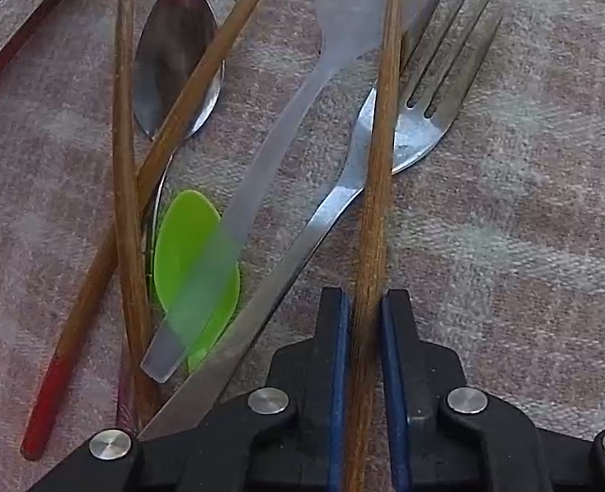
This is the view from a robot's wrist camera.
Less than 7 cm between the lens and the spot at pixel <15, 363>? no
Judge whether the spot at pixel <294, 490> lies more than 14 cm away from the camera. no
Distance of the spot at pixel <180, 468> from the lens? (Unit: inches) approximately 2.8 in
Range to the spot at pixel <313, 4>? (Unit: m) approximately 0.145 m
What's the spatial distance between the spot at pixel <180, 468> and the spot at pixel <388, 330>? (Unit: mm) approximately 50 mm
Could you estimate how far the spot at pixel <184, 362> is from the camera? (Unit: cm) approximately 13.6 cm
